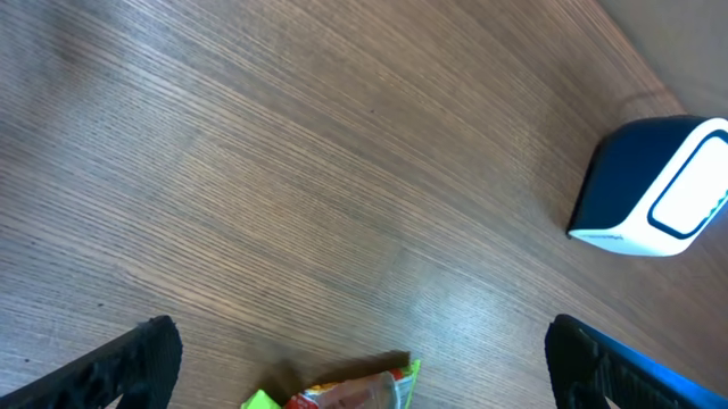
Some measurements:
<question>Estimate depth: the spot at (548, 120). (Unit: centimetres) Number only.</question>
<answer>32.9</answer>
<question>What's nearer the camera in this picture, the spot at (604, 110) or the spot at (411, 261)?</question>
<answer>spot at (411, 261)</answer>
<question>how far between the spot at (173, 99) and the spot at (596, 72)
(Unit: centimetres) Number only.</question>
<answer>36.0</answer>
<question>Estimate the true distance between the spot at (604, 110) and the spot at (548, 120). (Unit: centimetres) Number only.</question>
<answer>7.3</answer>
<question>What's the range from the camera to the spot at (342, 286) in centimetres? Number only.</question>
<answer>27.3</answer>
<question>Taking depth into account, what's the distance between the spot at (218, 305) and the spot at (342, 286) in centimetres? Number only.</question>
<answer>8.6</answer>
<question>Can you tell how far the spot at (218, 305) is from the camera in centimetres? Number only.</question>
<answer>24.2</answer>
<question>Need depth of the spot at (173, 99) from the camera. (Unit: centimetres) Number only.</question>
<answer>22.0</answer>
